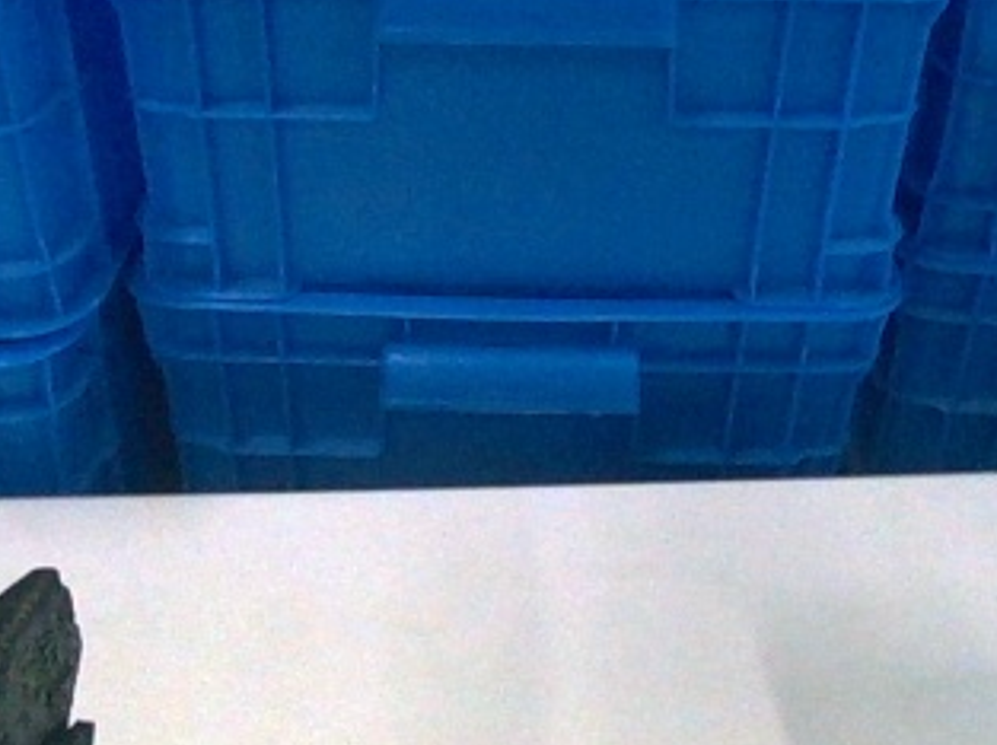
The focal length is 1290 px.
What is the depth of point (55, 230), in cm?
47.8
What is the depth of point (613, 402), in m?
0.526
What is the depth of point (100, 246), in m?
0.505
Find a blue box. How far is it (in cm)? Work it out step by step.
Location: (565, 90)
Opposite edges: (122, 15), (934, 15)
Span in pixels = 934 - 122 = 812 px
Physical span ≈ 29.2 cm
Depth = focal length × physical span / span in pixels = 1290 × 29.2 / 812 = 46.4 cm
